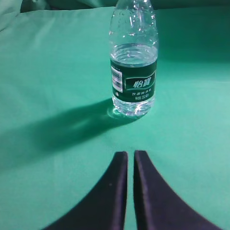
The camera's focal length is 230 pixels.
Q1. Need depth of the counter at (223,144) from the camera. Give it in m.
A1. 0.280 meters.

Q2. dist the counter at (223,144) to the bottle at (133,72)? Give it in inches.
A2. 5.5 inches.

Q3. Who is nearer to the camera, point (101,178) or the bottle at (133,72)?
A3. Point (101,178).

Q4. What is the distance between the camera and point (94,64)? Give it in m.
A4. 0.445 meters.

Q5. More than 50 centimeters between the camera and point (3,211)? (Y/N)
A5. N.

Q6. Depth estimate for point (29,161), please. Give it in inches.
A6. 11.0 inches.

